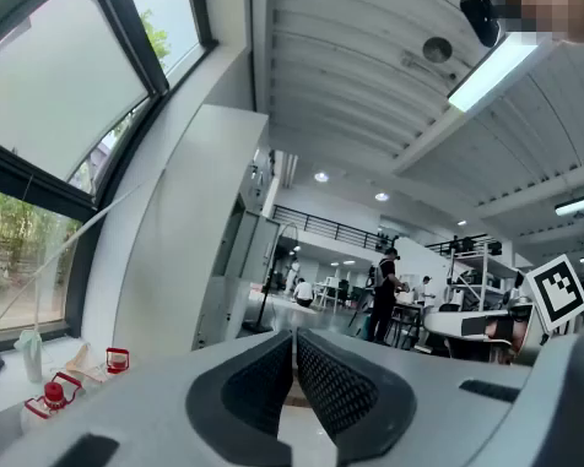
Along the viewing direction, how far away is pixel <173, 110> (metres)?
That's 0.881 m.

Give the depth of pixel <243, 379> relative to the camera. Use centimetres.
6.3 cm.

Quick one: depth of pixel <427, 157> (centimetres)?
The depth is 203.2 cm.

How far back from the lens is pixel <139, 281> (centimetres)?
The depth is 68.4 cm.

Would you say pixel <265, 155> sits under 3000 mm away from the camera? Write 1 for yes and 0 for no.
1

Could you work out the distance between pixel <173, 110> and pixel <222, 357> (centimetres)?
Estimated: 132.2 cm.

